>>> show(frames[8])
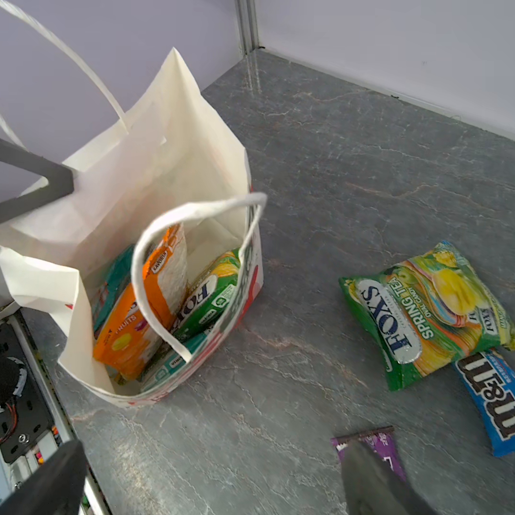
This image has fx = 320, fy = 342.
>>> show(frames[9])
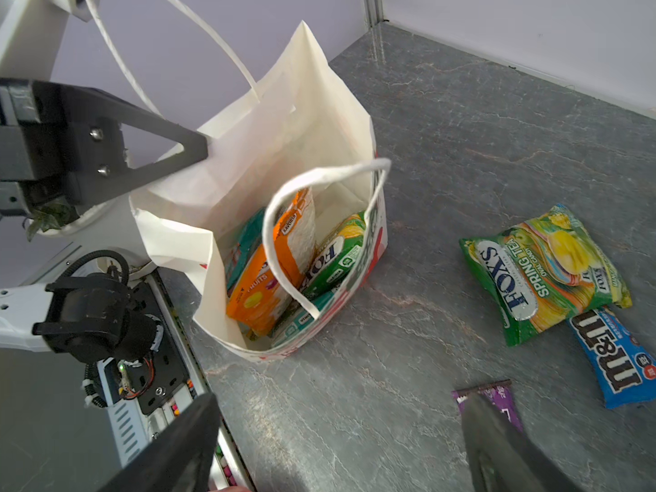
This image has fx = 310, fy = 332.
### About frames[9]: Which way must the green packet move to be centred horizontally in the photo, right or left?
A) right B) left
B

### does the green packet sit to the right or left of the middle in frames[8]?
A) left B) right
B

